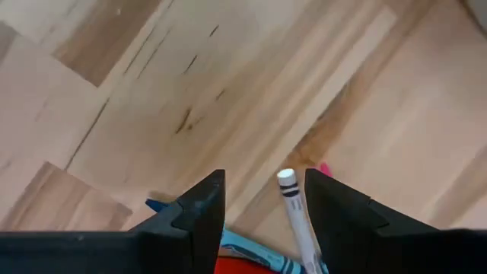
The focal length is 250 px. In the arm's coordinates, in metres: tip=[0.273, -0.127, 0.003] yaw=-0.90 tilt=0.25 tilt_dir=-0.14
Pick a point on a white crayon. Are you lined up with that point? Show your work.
White crayon: at (286, 175)
Where the gripper would land: (259, 171)
Offset right in the image ≈ 0.013 m
Offset up in the image ≈ -0.003 m
Image right, in the arm's axes = (cos(yaw), sin(yaw)) = (cos(-0.90), sin(-0.90)) = (0.622, -0.783)
Image up, in the arm's axes = (-sin(yaw), cos(yaw)) = (0.783, 0.622)
Move = offset right × image right + offset up × image up = 0.013 × (0.622, -0.783) + (-0.003) × (0.783, 0.622) = (0.006, -0.012) m
Target = tip + move = (0.273, -0.127) + (0.006, -0.012) = (0.279, -0.139) m
Distance to move = √(0.006² + (-0.012)²) = 0.013 m
Lined up (within 0.02 m)? 0.013 < 0.02, so yes
